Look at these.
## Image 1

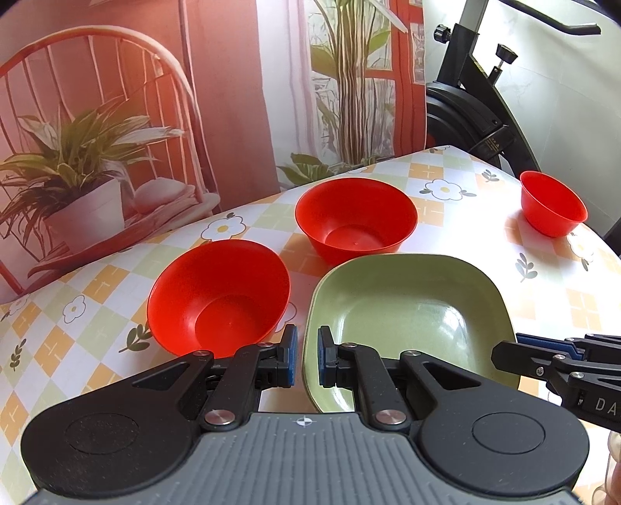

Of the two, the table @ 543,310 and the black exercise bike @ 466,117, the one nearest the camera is the table.
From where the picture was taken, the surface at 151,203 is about 43 cm away.
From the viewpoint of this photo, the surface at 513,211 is 34 cm away.
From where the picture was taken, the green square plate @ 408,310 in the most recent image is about 21 cm away.
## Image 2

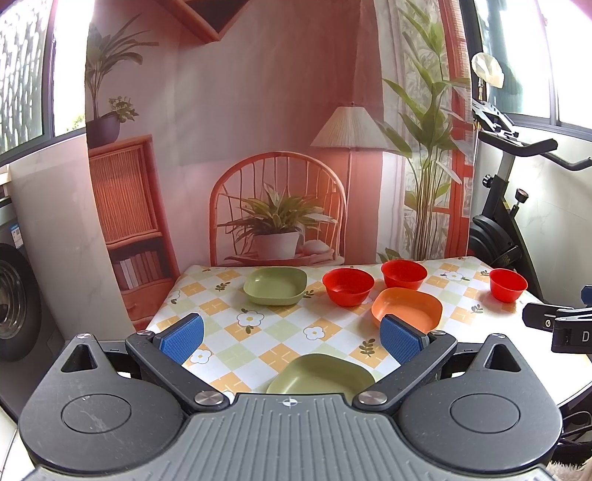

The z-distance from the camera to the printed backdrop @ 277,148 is 75 cm.
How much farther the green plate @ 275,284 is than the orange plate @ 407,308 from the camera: 12 cm.
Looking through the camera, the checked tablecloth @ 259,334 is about 54 cm away.
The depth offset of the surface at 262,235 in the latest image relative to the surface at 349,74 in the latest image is 17 cm.
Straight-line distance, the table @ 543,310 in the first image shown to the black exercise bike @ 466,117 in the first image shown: 59 cm.
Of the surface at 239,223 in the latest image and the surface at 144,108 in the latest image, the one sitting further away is the surface at 239,223 in the latest image.
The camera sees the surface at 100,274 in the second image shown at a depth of 106 cm.
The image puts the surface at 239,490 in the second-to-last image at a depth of 4 cm.
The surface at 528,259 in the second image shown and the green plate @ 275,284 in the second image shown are 91 cm apart.
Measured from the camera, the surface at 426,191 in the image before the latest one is 38 cm away.
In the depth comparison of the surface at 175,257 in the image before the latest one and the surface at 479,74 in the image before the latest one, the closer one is the surface at 175,257 in the image before the latest one.
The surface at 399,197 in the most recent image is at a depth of 88 cm.
